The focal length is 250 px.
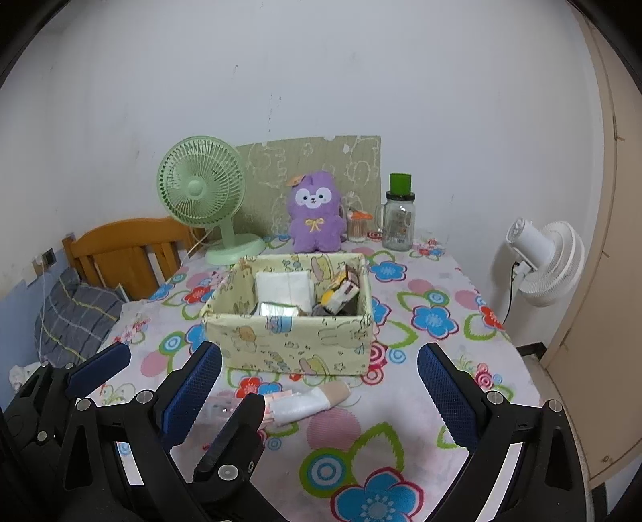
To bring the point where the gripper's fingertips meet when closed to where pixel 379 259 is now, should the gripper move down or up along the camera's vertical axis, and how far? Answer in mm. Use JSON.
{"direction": "up", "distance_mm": 71}

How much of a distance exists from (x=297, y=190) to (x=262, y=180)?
0.441 ft

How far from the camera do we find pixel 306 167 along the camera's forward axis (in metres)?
0.648

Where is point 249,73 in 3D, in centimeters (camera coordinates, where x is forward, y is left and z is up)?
(50.4, 19.5, 56.9)

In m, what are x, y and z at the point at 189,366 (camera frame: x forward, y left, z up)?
(0.087, 0.053, -0.038)

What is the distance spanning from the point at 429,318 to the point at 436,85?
2.079 feet

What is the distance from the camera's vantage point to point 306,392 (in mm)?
259

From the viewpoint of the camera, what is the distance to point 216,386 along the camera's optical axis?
0.939 ft

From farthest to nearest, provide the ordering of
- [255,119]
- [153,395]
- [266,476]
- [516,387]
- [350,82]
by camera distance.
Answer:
[255,119] → [350,82] → [516,387] → [266,476] → [153,395]

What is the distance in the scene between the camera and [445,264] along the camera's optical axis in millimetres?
520

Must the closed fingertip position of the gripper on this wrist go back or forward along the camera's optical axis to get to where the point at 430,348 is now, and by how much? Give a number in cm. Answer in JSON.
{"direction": "back", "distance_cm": 2.7}

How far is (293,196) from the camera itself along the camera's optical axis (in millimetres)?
620

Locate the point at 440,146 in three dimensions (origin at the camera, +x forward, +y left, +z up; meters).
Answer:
(0.579, -0.350, 0.369)

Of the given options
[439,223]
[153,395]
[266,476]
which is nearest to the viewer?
[153,395]

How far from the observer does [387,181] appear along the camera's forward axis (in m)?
0.651

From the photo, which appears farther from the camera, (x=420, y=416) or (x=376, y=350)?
(x=376, y=350)

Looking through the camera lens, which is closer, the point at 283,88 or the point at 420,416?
the point at 420,416

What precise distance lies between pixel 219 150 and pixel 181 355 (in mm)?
400

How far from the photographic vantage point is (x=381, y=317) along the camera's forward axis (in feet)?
1.274

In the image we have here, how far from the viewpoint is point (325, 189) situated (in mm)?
610

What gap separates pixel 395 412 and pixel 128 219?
40.41 inches

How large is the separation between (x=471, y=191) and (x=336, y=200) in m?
0.436

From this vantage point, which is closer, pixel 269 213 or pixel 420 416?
pixel 420 416

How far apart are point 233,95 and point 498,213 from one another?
0.909 metres

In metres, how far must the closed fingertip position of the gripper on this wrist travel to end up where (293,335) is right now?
0.136

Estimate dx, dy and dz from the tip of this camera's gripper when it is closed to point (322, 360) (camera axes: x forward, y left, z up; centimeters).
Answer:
(14.8, -0.3, -6.3)

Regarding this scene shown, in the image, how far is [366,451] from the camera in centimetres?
20.4
